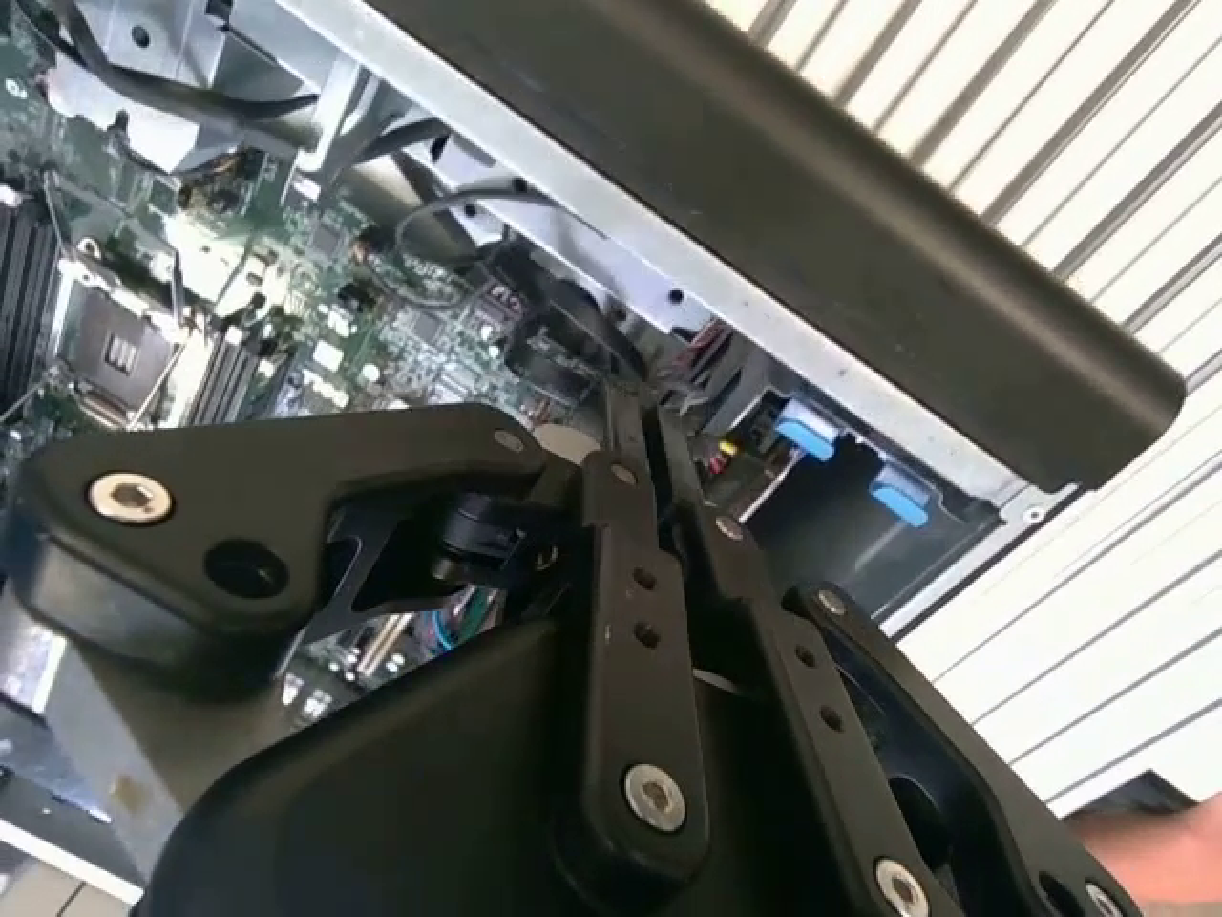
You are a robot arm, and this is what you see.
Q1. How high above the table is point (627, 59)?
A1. It's 152 millimeters up.

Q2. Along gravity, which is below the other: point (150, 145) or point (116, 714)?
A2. It's point (150, 145).

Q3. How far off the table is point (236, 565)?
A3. Its height is 275 millimeters.

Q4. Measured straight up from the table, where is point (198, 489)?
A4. It's 270 millimeters up.

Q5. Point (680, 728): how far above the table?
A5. It's 275 millimeters up.

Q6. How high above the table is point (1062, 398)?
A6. It's 159 millimeters up.

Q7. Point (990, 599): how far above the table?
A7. Its height is 0 millimeters.

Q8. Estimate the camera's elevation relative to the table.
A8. The camera is at 326 millimeters.

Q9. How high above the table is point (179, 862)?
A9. Its height is 300 millimeters.

